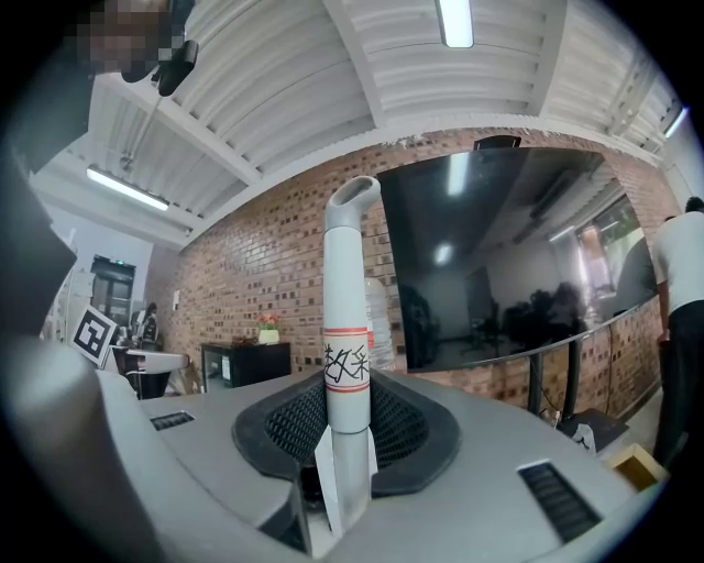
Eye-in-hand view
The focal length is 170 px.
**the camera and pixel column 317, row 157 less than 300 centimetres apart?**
yes

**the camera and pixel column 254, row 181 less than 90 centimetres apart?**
no

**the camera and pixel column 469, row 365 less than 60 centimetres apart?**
yes

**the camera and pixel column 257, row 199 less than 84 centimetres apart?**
no

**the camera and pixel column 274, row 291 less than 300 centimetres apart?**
yes

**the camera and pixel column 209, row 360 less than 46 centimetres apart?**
no

